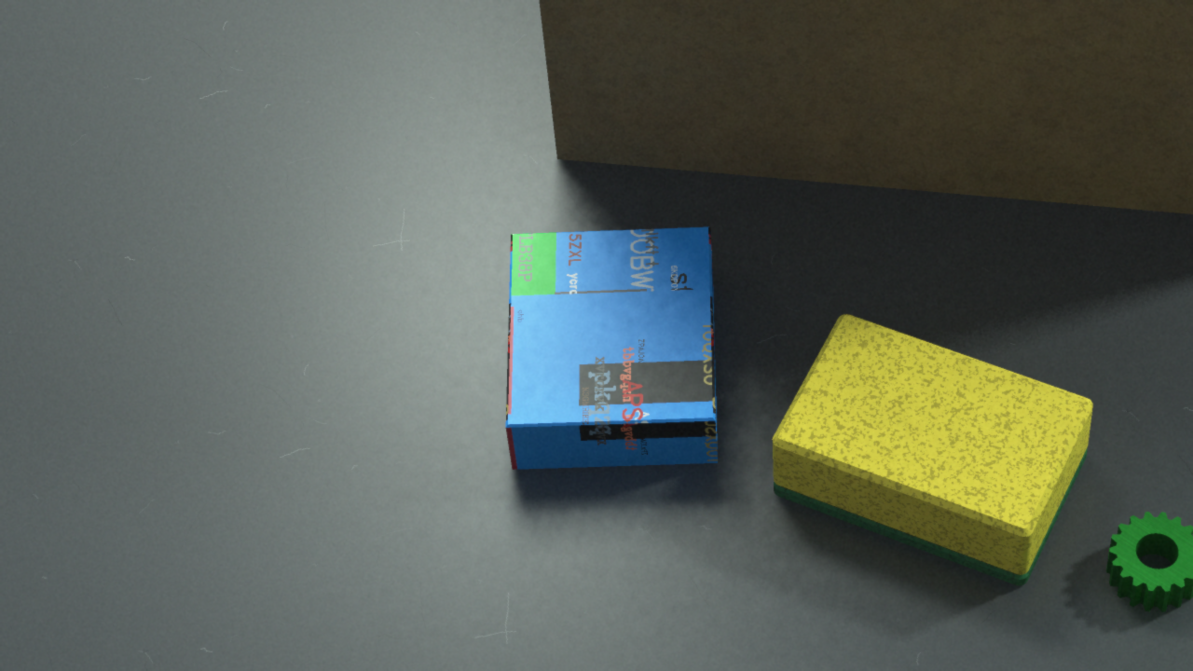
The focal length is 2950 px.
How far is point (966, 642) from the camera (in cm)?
97.8
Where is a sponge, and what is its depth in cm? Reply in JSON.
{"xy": [931, 448], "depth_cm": 98.5}
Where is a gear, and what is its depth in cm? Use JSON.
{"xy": [1144, 577], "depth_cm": 97.4}
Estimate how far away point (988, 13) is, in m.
1.011
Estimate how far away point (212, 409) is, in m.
1.054
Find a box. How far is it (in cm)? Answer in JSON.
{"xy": [611, 349], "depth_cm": 102.5}
